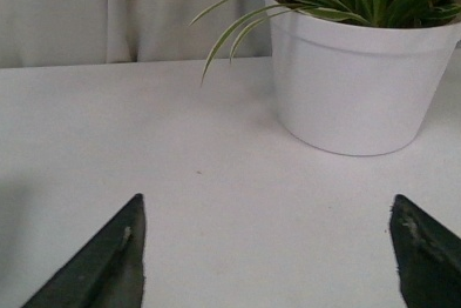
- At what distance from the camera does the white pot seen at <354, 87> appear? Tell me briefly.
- The range from the camera to the white pot seen at <354, 87> is 37.5cm.
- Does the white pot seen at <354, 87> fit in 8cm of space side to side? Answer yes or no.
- No
